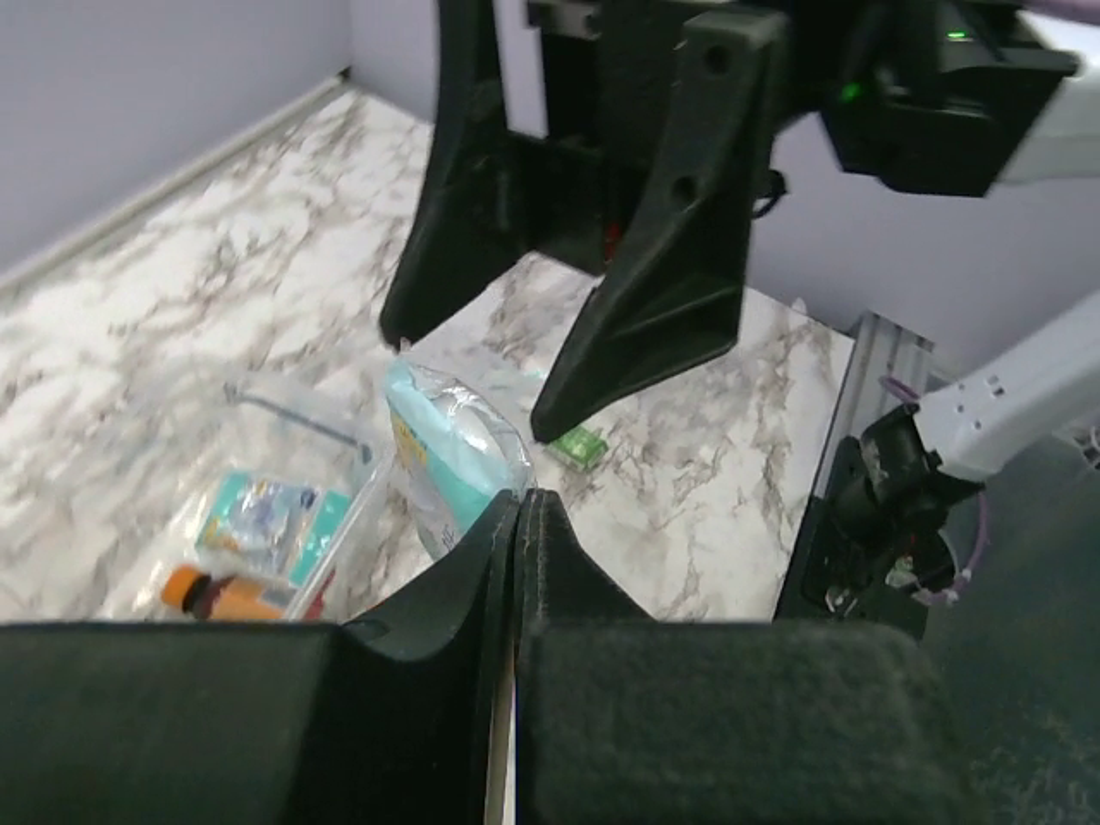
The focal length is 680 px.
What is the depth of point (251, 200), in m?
0.713
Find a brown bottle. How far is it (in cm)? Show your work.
Location: (193, 592)
Opposite edges: (164, 587), (284, 610)
Size in pixels = sqrt((284 - 164)^2 + (610 - 587)^2) = 122 px
Real size: about 8.5 cm
Depth = focal length * real size / size in pixels = 680 * 8.5 / 122 = 47.4 cm
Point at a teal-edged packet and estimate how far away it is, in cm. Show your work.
Location: (281, 525)
Opposite edges: (216, 500), (329, 545)
Size in pixels = sqrt((329 - 216)^2 + (545 - 500)^2) = 122 px
Real size: about 8.6 cm
Depth = focal length * real size / size in pixels = 680 * 8.6 / 122 = 47.9 cm
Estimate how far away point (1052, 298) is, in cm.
70.7
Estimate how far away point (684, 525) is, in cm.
60.2
